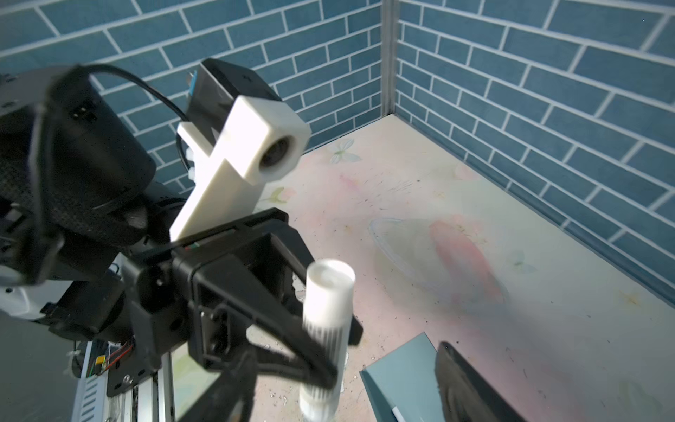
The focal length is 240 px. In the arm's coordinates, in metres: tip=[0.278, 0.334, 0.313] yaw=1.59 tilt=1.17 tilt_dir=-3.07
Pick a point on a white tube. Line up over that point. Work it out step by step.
White tube: at (327, 310)
Spot straight below the gripper: (347, 371)
Gap right in the image ≈ -0.007 m
Gap up in the image ≈ 0.019 m
Image right, in the arm's axes = (cos(yaw), sin(yaw)) = (cos(1.59), sin(1.59)) = (-0.019, 1.000)
Image up, in the arm's axes = (-sin(yaw), cos(yaw)) = (-1.000, -0.019)
Move = gap right × image right + gap up × image up = -0.007 × (-0.019, 1.000) + 0.019 × (-1.000, -0.019) = (-0.019, -0.007) m
Target = tip + move = (0.278, 0.334) + (-0.019, -0.007) = (0.259, 0.327) m
Distance to move = √((-0.019)² + (-0.007)²) = 0.02025 m
Lined up to begin with (within 0.02 m)? 0.02025 ≥ 0.02, so no
